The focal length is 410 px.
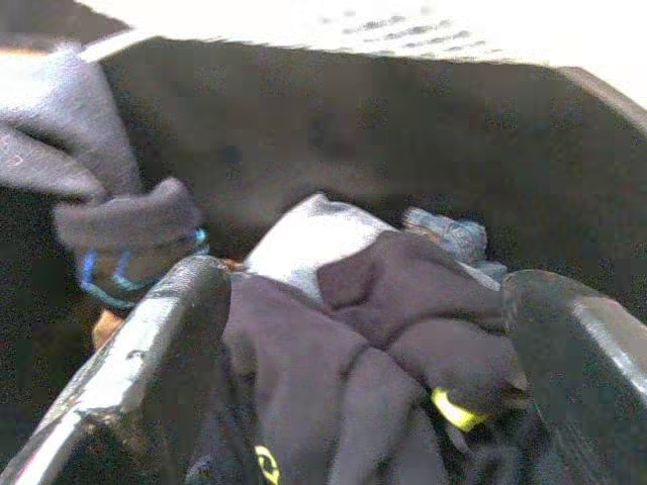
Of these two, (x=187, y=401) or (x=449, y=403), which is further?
(x=449, y=403)

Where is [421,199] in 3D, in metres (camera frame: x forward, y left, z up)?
(0.284, -0.065, 0.029)

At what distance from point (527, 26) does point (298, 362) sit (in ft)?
0.515

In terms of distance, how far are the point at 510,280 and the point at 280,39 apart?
12.4cm

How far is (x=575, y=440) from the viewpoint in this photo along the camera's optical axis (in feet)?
0.246

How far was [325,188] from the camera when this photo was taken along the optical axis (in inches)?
11.86

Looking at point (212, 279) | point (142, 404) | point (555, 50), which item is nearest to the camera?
point (142, 404)

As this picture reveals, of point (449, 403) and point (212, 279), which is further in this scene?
point (449, 403)

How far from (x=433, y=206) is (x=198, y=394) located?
23.6 cm

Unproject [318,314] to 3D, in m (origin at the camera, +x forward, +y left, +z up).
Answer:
(0.212, 0.004, -0.037)

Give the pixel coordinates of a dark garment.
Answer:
[334, 364]

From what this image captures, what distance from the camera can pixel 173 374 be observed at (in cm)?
6.5

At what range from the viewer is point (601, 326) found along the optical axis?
68mm

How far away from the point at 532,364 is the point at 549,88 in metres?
0.148

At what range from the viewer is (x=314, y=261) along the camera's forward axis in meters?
0.289

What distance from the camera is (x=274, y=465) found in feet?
0.548

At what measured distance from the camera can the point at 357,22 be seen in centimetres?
14.8

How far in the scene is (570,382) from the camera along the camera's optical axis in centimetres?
7.5
